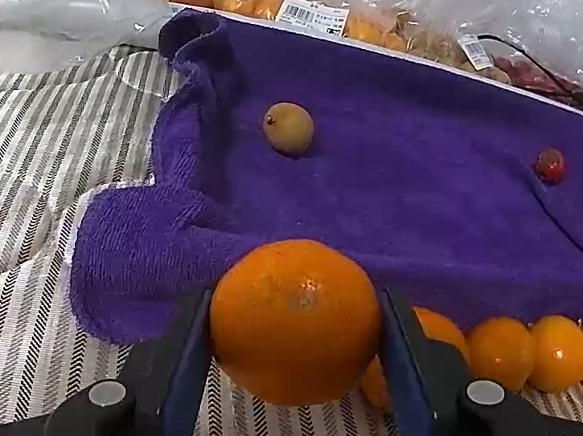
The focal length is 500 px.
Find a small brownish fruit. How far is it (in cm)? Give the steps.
Pixel: (289, 129)
Opposite edges: (288, 102), (288, 156)
Span in the image = 156 − 102 = 54 px
Real span ≈ 2.9 cm
Depth = focal length × real span / span in the image = 500 × 2.9 / 54 = 26.9 cm
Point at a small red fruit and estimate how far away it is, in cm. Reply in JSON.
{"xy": [551, 165], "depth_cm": 32.0}
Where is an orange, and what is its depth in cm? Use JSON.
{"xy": [294, 322], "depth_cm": 10.1}
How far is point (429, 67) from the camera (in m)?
0.353
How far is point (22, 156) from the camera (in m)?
0.219
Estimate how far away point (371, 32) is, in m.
0.400
